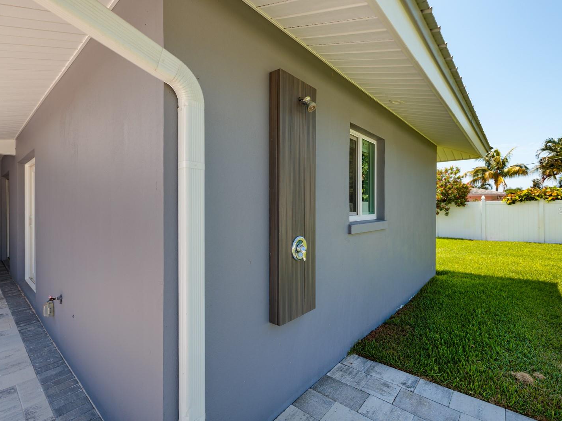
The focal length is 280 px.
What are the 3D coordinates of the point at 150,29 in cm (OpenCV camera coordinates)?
(-73, -101, 155)

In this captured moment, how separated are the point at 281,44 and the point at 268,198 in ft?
4.10

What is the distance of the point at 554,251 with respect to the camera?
9764mm

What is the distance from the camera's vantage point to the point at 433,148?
623cm

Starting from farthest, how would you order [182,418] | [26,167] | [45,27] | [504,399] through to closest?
[26,167], [504,399], [45,27], [182,418]

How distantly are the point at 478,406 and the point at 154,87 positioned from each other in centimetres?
349

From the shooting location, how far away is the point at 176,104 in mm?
1555

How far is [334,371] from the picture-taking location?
290 centimetres

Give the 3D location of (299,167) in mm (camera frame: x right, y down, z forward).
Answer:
(153, -355, 2279)

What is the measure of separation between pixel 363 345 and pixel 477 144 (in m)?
4.65

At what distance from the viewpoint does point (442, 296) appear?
5.25 meters

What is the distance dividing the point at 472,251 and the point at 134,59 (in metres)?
12.0

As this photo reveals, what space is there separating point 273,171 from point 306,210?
488 mm

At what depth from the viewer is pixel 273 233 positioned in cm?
211

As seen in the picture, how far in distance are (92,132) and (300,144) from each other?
175 cm

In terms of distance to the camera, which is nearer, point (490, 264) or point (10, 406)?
point (10, 406)

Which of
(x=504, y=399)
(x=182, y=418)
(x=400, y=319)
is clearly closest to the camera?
(x=182, y=418)

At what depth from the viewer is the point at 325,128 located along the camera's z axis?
281 cm

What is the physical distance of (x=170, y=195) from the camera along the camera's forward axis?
1.52m

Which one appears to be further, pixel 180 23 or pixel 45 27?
pixel 45 27

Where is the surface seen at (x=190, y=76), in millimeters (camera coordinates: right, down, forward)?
(-485, -719, 1490)

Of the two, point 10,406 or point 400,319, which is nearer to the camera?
point 10,406

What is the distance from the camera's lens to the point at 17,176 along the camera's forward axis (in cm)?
525
